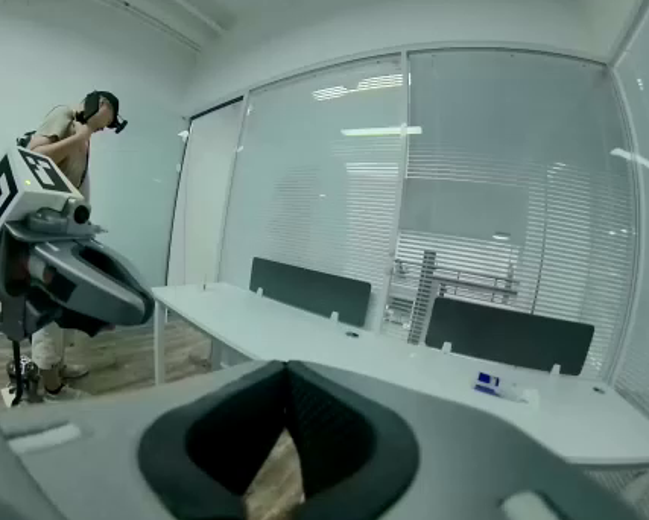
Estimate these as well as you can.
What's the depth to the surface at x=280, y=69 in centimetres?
138.8 cm.
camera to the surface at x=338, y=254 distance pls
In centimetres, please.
122.1 cm.
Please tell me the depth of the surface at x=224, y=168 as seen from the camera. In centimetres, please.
164.4 cm.
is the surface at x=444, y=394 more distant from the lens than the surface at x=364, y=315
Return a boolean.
False
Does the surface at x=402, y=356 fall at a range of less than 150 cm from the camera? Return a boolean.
True
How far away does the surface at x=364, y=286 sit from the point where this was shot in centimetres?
113.5 cm.
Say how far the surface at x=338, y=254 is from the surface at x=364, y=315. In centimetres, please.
33.8 cm.
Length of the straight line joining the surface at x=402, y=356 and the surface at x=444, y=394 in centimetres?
26.5 cm.
